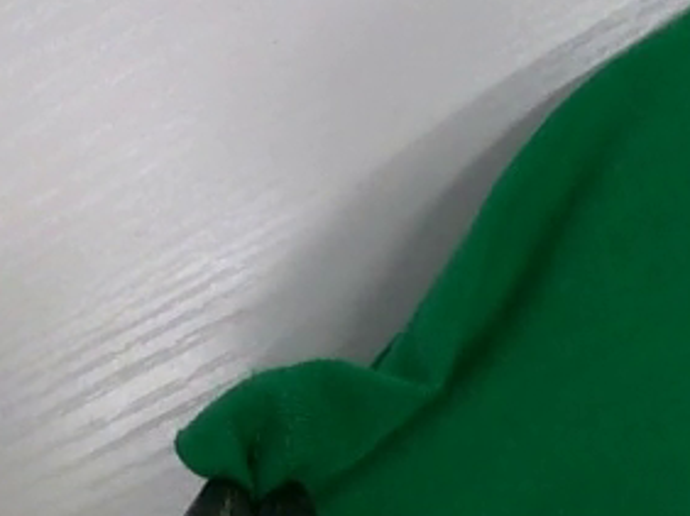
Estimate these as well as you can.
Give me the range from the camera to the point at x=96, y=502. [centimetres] 18 cm
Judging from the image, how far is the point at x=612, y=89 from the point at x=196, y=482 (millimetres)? 99 mm
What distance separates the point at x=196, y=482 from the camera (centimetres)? 17 cm
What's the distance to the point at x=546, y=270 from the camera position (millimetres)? 162 mm
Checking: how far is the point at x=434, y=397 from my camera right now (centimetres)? 16 cm
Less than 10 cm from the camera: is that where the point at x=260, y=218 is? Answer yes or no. no
